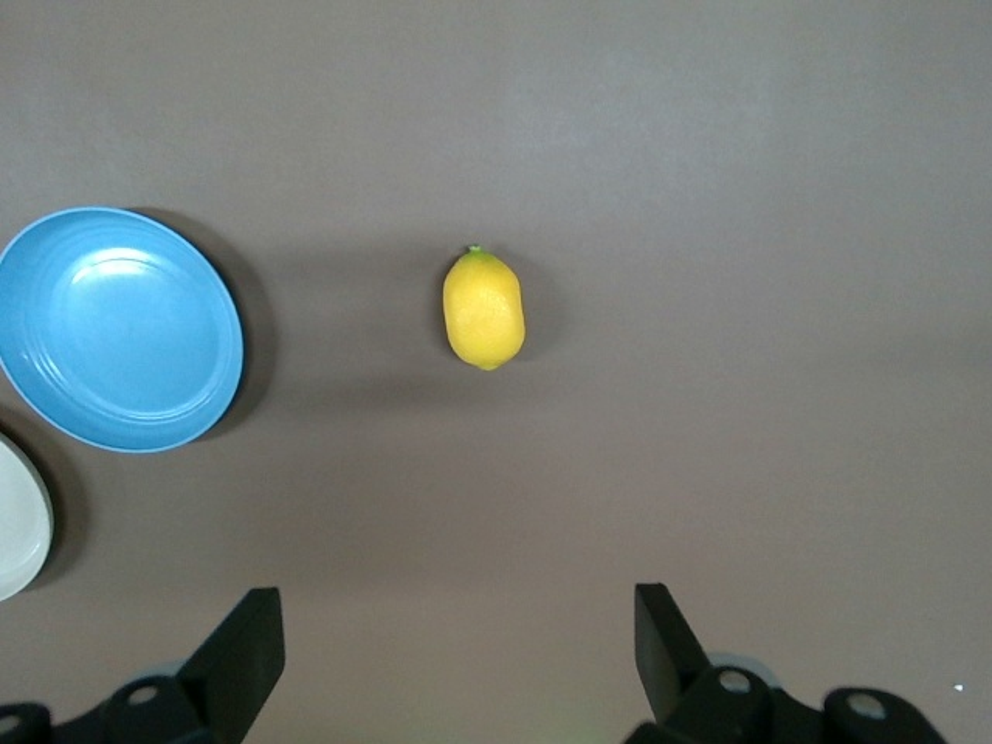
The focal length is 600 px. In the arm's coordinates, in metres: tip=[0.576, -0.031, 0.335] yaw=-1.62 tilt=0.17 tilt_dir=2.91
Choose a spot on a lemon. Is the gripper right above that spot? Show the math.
Lemon: pixel (484, 306)
Going straight down, the gripper lands at: (492, 348)
Offset right in the image ≈ -0.005 m
Offset up in the image ≈ 0.031 m
Image right, in the arm's axes = (cos(yaw), sin(yaw)) = (cos(-1.62), sin(-1.62)) = (-0.049, -0.999)
Image up, in the arm's axes = (-sin(yaw), cos(yaw)) = (0.999, -0.049)
Move = offset right × image right + offset up × image up = -0.005 × (-0.049, -0.999) + 0.031 × (0.999, -0.049) = (0.031, 0.003) m
New position = tip + move = (0.576, -0.031) + (0.031, 0.003) = (0.607, -0.028) m
Length of the move = √(0.031² + 0.003²) = 0.031 m
Lined up (within 0.02 m)? 0.031 ≥ 0.02, so no
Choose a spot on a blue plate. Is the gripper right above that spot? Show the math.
Blue plate: pixel (121, 344)
Going straight down, the gripper lands at: (492, 348)
Offset right in the image ≈ -0.302 m
Offset up in the image ≈ -0.006 m
Image right, in the arm's axes = (cos(yaw), sin(yaw)) = (cos(-1.62), sin(-1.62)) = (-0.049, -0.999)
Image up, in the arm's axes = (-sin(yaw), cos(yaw)) = (0.999, -0.049)
Move = offset right × image right + offset up × image up = -0.302 × (-0.049, -0.999) + (-0.006) × (0.999, -0.049) = (0.009, 0.302) m
New position = tip + move = (0.576, -0.031) + (0.009, 0.302) = (0.585, 0.271) m
Length of the move = √(0.009² + 0.302²) = 0.302 m
Lined up (within 0.02 m)? 0.302 ≥ 0.02, so no
